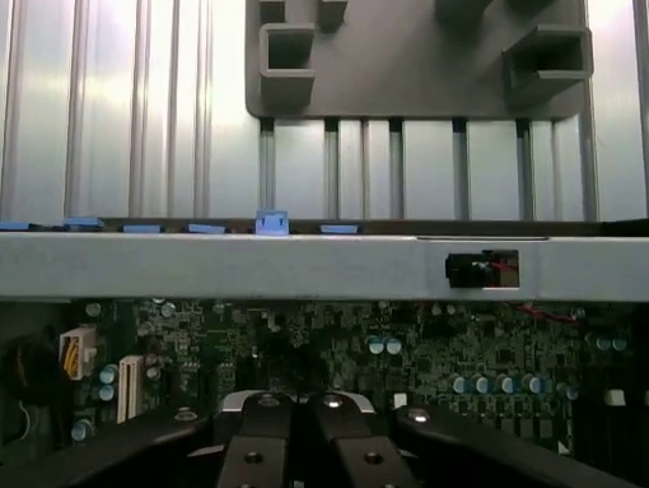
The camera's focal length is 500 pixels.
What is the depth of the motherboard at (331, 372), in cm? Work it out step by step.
Actual size ≈ 28.8 cm
Endpoints: (94, 366), (623, 380)
Size in pixels = √((623 - 94)² + (380 - 366)²) = 529 px
Distance = focal length · actual size / size in pixels = 500 · 28.8 / 529 = 27.2 cm
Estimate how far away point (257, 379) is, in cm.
27.4
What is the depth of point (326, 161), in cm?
30.8
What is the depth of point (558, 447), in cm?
27.0
